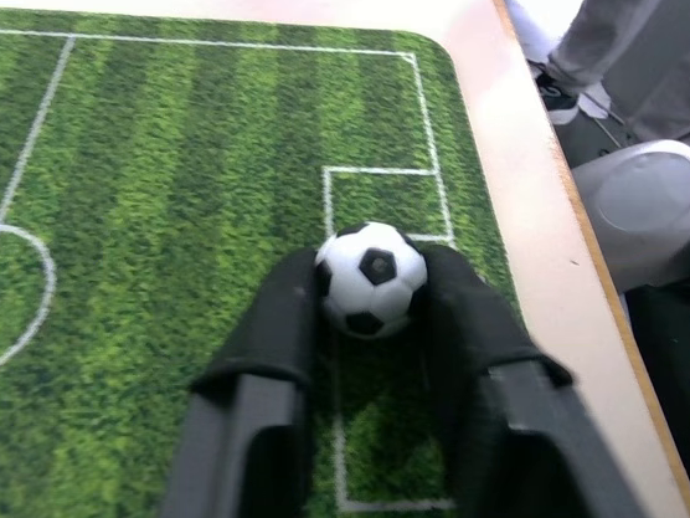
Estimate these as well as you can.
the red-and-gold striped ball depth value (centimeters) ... Not visible
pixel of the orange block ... Not visible
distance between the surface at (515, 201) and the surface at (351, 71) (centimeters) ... 6
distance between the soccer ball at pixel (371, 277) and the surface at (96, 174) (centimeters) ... 8
